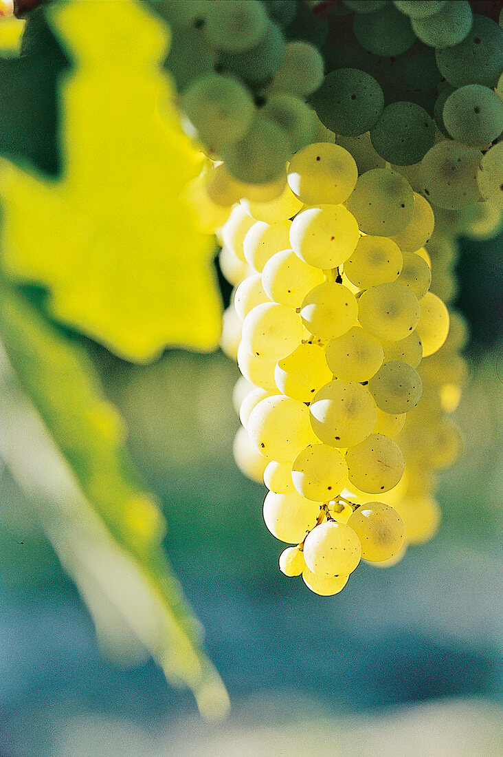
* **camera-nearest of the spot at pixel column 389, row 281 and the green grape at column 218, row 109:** the green grape at column 218, row 109
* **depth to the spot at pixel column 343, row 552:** 0.221m
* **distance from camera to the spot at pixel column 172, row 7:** 0.182m
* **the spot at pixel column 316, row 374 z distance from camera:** 0.234m
